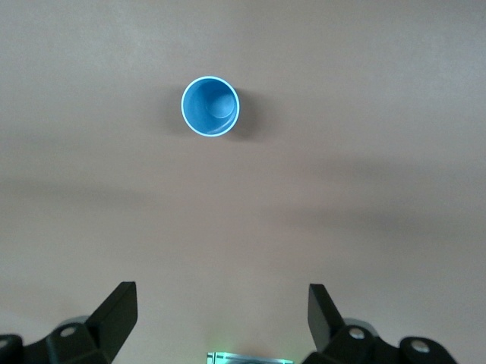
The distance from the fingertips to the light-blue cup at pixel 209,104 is 385 millimeters.
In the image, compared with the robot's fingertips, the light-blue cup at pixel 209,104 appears higher.
